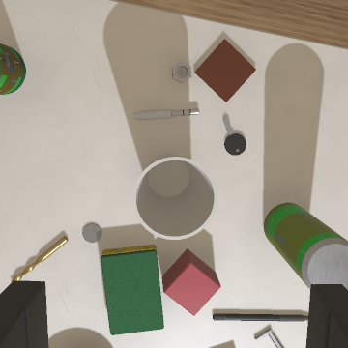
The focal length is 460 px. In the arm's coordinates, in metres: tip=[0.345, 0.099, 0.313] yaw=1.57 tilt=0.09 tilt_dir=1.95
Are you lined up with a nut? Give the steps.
Nut: at (187, 69)
Going straight down, the gripper lands at: (154, 163)
Offset right in the picture ≈ 0.036 m
Offset up in the picture ≈ 0.082 m
Picture right, in the arm's axes = (cos(yaw), sin(yaw)) = (cos(1.57), sin(1.57)) = (0.001, 1.000)
Picture up, in the arm's axes = (-sin(yaw), cos(yaw)) = (-1.000, 0.001)
Move = offset right × picture right + offset up × picture up = 0.036 × (0.001, 1.000) + 0.082 × (-1.000, 0.001) = (-0.082, 0.036) m
Target = tip + move = (0.345, 0.099) + (-0.082, 0.036) = (0.263, 0.135) m
Length of the move = √((-0.082)² + 0.036²) = 0.090 m
Lined up (within 0.02 m)? 0.090 ≥ 0.02, so no
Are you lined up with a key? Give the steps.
Key: at (233, 140)
Going straight down, the gripper lands at: (154, 163)
Offset right in the picture ≈ 0.087 m
Offset up in the picture ≈ 0.008 m
Picture right, in the arm's axes = (cos(yaw), sin(yaw)) = (cos(1.57), sin(1.57)) = (0.001, 1.000)
Picture up, in the arm's axes = (-sin(yaw), cos(yaw)) = (-1.000, 0.001)
Move = offset right × picture right + offset up × picture up = 0.087 × (0.001, 1.000) + 0.008 × (-1.000, 0.001) = (-0.008, 0.087) m
Target = tip + move = (0.345, 0.099) + (-0.008, 0.087) = (0.337, 0.186) m
Length of the move = √((-0.008)² + 0.087²) = 0.087 m
Lined up (within 0.02 m)? 0.087 ≥ 0.02, so no
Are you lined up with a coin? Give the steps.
Coin: at (92, 233)
Going straight down, the gripper lands at: (154, 163)
Offset right in the picture ≈ -0.065 m
Offset up in the picture ≈ -0.094 m
Picture right, in the arm's axes = (cos(yaw), sin(yaw)) = (cos(1.57), sin(1.57)) = (0.001, 1.000)
Picture up, in the arm's axes = (-sin(yaw), cos(yaw)) = (-1.000, 0.001)
Move = offset right × picture right + offset up × picture up = -0.065 × (0.001, 1.000) + (-0.094) × (-1.000, 0.001) = (0.094, -0.065) m
Target = tip + move = (0.345, 0.099) + (0.094, -0.065) = (0.439, 0.034) m
Length of the move = √(0.094² + (-0.065)²) = 0.114 m
Lined up (within 0.02 m)? 0.114 ≥ 0.02, so no
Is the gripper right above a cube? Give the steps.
Cube: at (190, 282)
Going straight down, the gripper lands at: (154, 163)
Offset right in the picture ≈ 0.039 m
Offset up in the picture ≈ -0.136 m
Picture right, in the arm's axes = (cos(yaw), sin(yaw)) = (cos(1.57), sin(1.57)) = (0.001, 1.000)
Picture up, in the arm's axes = (-sin(yaw), cos(yaw)) = (-1.000, 0.001)
Move = offset right × picture right + offset up × picture up = 0.039 × (0.001, 1.000) + (-0.136) × (-1.000, 0.001) = (0.136, 0.039) m
Target = tip + move = (0.345, 0.099) + (0.136, 0.039) = (0.481, 0.138) m
Length of the move = √(0.136² + 0.039²) = 0.141 m
Lined up (within 0.02 m)? 0.141 ≥ 0.02, so no
